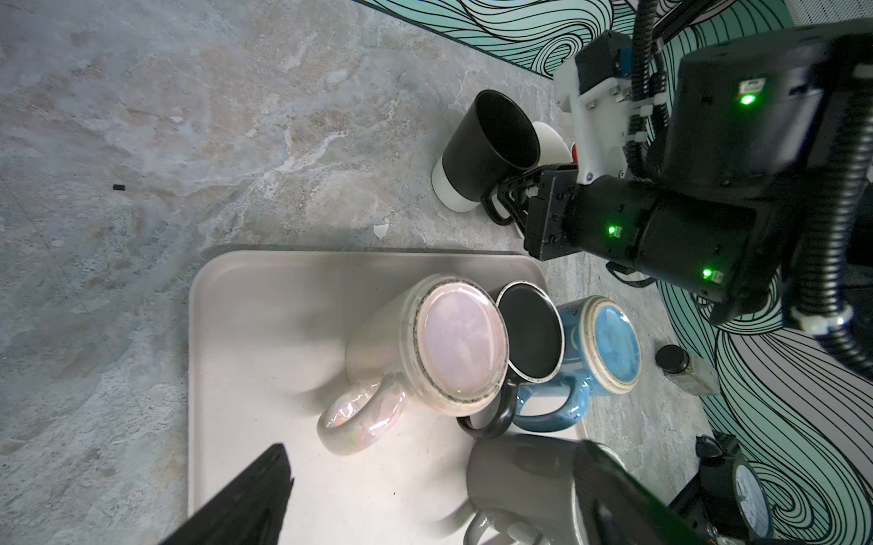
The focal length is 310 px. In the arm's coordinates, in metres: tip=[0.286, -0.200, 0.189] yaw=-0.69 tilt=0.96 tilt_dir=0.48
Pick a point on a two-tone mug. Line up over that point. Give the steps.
Two-tone mug: pixel (481, 145)
Where the gripper would land: (346, 432)
Gap right in the image ≈ 0.106 m
Gap up in the image ≈ 0.241 m
Image right, in the arm's axes = (cos(yaw), sin(yaw)) = (cos(-0.69), sin(-0.69)) = (0.771, -0.637)
Image up, in the arm's axes = (-sin(yaw), cos(yaw)) = (0.637, 0.771)
Move = gap right × image right + gap up × image up = 0.106 × (0.771, -0.637) + 0.241 × (0.637, 0.771) = (0.235, 0.118) m
New position = tip + move = (0.286, -0.200) + (0.235, 0.118) = (0.521, -0.082) m
Length of the move = √(0.235² + 0.118²) = 0.263 m
Lined up before the move (within 0.02 m)? 0.263 ≥ 0.02, so no
